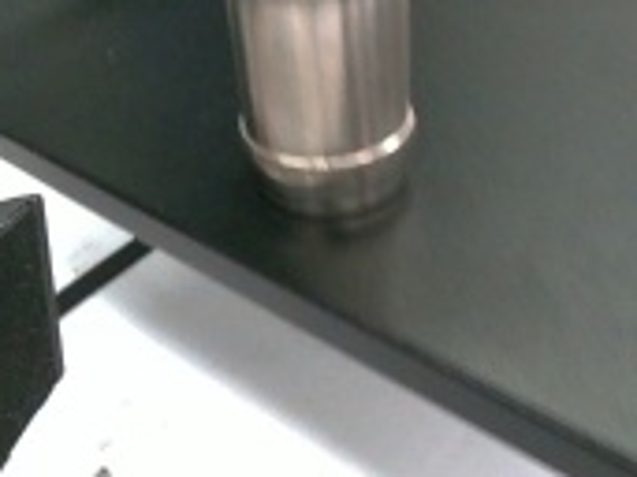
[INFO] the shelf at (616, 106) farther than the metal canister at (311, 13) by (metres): 0.059
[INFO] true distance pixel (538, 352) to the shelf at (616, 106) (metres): 0.095
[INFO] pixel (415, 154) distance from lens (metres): 0.208
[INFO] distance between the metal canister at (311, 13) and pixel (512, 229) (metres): 0.067
